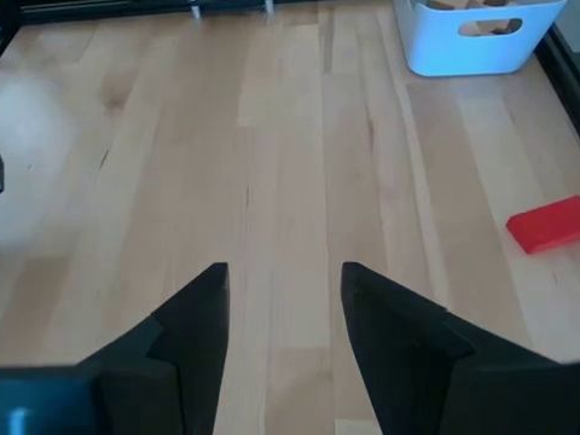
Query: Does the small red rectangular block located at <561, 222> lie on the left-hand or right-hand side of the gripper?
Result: right
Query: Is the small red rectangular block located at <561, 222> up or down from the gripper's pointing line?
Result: down
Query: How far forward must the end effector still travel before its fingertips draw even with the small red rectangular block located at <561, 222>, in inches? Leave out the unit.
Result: 7.6
